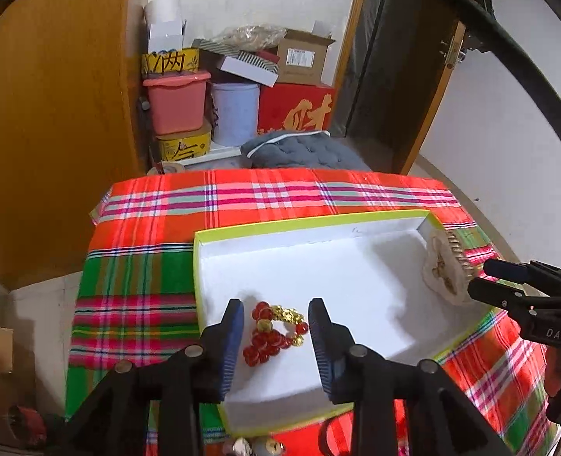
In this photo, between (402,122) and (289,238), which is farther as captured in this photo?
(402,122)

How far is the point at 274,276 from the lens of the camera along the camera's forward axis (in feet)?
0.659

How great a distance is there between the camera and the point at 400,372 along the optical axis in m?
0.065

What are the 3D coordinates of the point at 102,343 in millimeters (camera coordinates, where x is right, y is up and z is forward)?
(-138, -87, 131)

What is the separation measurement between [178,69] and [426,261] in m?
0.810

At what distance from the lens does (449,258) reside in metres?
0.198

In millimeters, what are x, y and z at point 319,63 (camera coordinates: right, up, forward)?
(176, 739, 878)

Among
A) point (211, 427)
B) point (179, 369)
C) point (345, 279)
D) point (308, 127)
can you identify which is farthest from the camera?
point (308, 127)

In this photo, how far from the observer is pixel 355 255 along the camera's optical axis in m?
0.232

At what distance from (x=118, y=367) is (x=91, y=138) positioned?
1.873 feet

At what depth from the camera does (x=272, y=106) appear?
932 mm

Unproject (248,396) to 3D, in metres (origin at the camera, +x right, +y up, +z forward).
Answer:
(-0.021, -0.110, 0.129)

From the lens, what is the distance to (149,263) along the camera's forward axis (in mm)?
192

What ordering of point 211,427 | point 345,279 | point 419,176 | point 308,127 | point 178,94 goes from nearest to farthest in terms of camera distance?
point 211,427 < point 345,279 < point 178,94 < point 308,127 < point 419,176

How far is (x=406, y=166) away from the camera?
3.644ft

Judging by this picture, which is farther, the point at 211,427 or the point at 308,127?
the point at 308,127

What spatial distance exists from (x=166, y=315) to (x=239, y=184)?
6.92 inches

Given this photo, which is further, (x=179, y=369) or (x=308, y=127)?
(x=308, y=127)

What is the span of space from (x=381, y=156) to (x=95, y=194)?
5.993ft

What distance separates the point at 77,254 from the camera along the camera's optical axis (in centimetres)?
58.1

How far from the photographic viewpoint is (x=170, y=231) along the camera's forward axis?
22.1cm

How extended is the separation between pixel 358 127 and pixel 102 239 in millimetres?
1956

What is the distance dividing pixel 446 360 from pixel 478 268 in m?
0.175
